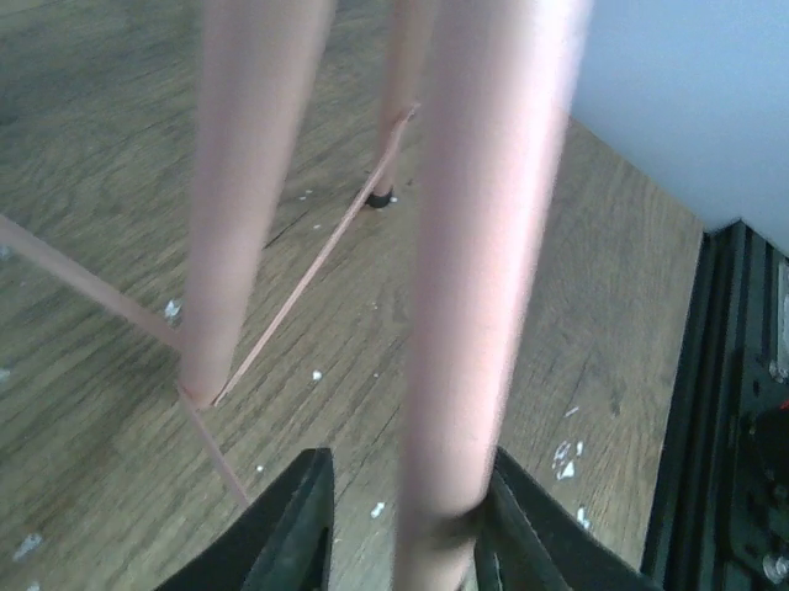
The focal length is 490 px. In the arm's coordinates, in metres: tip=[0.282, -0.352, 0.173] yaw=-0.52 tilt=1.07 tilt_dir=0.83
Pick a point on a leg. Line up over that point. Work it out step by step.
Leg: at (502, 79)
Where the gripper would land: (402, 475)
Error right in the image ≈ -0.014 m (measured parallel to the ground, though from here the point appears right of the landing spot)
Error up in the image ≈ 0.028 m
Image right, in the arm's axes = (cos(yaw), sin(yaw)) = (cos(-0.52), sin(-0.52)) = (0.868, -0.497)
Image up, in the arm's axes = (-sin(yaw), cos(yaw)) = (0.497, 0.868)
Move = error right × image right + error up × image up = -0.014 × (0.868, -0.497) + 0.028 × (0.497, 0.868) = (0.002, 0.031) m
New position = tip + move = (0.282, -0.352) + (0.002, 0.031) = (0.284, -0.321) m
Length of the move = √(0.002² + 0.031²) = 0.031 m
Lined up to begin with (within 0.02 m)? 0.031 ≥ 0.02, so no
